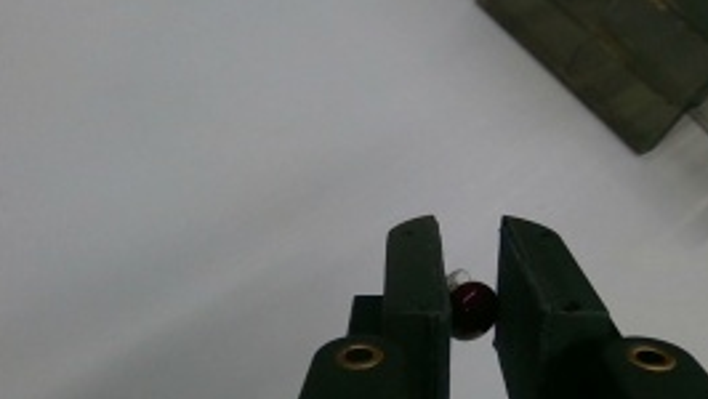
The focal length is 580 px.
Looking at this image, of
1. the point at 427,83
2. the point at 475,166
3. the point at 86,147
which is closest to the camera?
the point at 86,147

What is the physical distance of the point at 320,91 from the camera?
28.0 centimetres

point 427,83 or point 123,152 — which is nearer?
point 123,152

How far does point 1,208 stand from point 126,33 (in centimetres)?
10.1

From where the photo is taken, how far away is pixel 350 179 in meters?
0.255

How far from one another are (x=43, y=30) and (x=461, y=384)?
237 mm

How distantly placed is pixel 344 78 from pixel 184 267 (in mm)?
122

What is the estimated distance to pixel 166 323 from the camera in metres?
0.210

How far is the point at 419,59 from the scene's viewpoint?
30.4cm

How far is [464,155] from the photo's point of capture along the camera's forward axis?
10.74 inches

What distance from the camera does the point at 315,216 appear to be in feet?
0.795

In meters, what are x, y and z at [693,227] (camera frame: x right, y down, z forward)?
(0.169, 0.014, 0.270)

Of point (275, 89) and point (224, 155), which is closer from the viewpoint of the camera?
point (224, 155)

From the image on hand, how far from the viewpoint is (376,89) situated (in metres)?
0.288

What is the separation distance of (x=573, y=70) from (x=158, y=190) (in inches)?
8.42

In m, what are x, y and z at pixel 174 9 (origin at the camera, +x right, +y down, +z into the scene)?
(-0.086, -0.092, 0.296)

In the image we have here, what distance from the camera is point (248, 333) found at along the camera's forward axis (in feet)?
0.694
